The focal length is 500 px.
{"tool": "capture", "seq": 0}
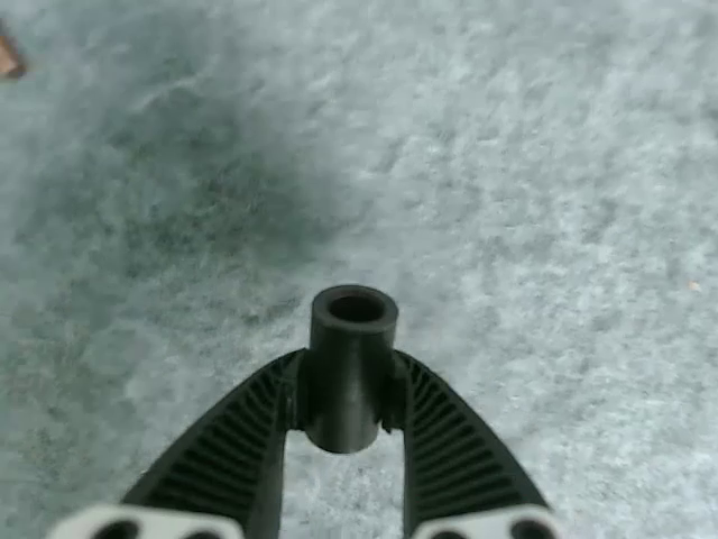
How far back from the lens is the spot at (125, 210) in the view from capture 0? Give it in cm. 17.6 cm
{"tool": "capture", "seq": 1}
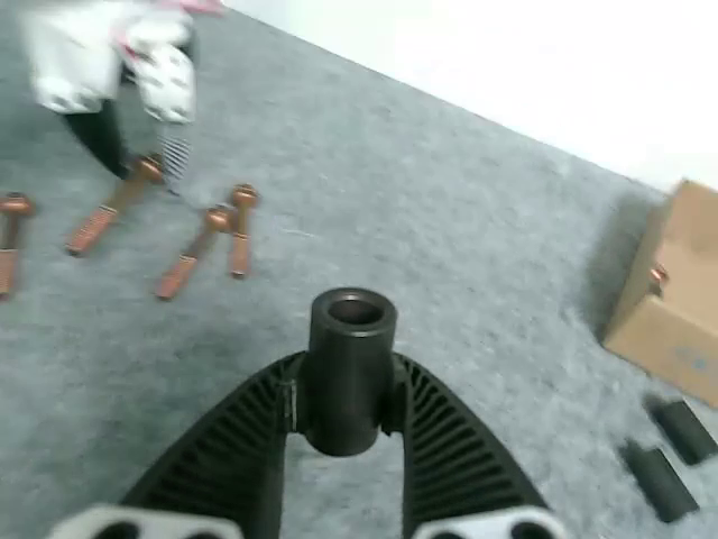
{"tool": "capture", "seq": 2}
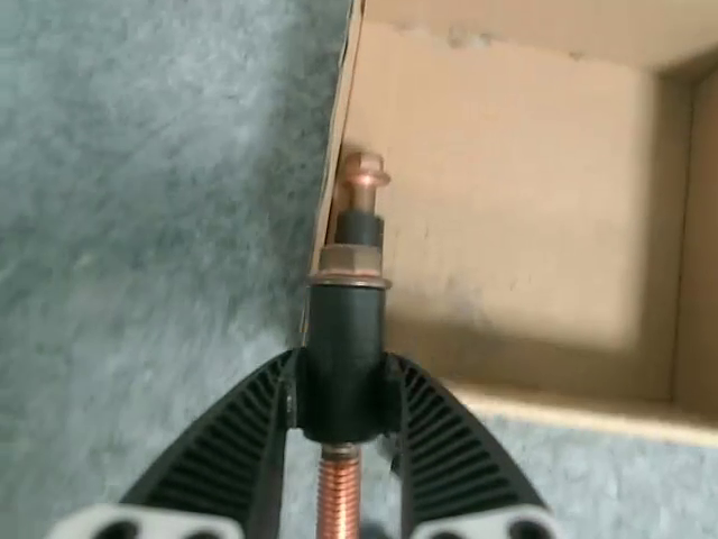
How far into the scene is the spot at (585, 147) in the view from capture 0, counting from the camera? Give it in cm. 17.0 cm
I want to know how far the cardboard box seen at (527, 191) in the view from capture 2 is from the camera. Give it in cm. 23.0 cm
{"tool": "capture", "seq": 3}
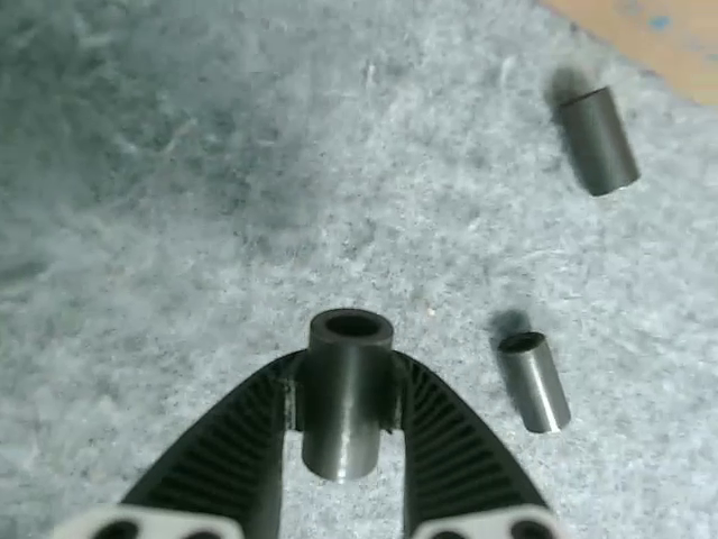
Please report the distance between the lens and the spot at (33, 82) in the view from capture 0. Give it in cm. 17.7 cm
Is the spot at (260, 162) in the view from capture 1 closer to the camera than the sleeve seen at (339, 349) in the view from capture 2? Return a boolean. false
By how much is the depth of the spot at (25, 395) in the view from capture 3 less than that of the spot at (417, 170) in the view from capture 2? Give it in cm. 5.5 cm
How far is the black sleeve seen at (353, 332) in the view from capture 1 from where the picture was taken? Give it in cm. 10.7 cm
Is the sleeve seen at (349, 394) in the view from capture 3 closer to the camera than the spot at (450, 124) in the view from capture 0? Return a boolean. true
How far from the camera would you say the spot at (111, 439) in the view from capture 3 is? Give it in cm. 17.7 cm
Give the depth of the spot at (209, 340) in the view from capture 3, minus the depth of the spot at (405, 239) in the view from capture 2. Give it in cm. -4.3 cm
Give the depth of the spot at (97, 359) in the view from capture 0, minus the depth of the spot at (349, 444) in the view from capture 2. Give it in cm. 5.9 cm
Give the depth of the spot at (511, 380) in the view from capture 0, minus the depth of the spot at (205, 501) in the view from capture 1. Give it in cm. 9.3 cm
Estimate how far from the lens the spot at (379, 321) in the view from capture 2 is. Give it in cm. 12.6 cm
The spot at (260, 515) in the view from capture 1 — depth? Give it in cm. 8.0 cm
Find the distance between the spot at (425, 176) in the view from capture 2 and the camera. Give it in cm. 22.6 cm
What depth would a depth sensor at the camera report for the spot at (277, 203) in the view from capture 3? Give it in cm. 17.6 cm
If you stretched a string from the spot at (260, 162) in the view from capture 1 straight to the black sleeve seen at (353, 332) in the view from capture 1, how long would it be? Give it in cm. 30.6 cm
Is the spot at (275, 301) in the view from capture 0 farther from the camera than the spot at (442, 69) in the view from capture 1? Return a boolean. false
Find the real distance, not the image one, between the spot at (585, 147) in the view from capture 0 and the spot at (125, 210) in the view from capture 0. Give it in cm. 15.9 cm
